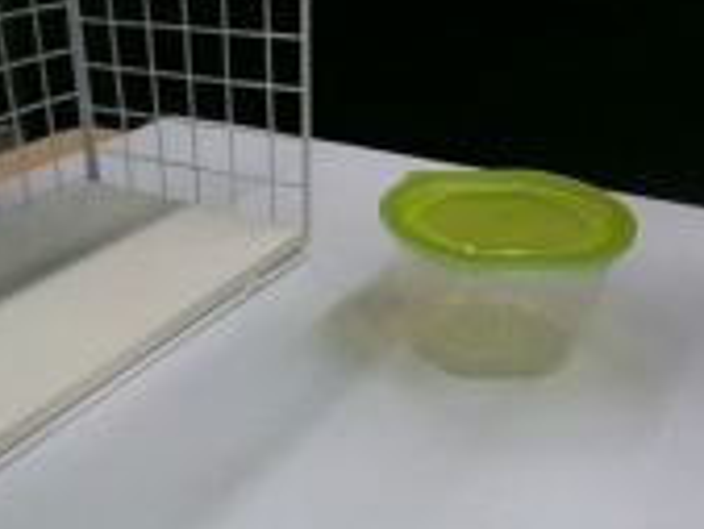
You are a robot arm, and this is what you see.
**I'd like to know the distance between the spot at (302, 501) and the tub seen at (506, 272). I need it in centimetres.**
11.8 centimetres

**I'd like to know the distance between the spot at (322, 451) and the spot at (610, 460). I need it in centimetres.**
10.6 centimetres

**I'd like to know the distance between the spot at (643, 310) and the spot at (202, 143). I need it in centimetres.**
35.4 centimetres

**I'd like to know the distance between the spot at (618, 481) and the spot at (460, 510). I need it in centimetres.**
6.1 centimetres

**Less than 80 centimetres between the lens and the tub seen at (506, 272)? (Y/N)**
Y

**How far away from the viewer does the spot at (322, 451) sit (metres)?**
0.337 metres

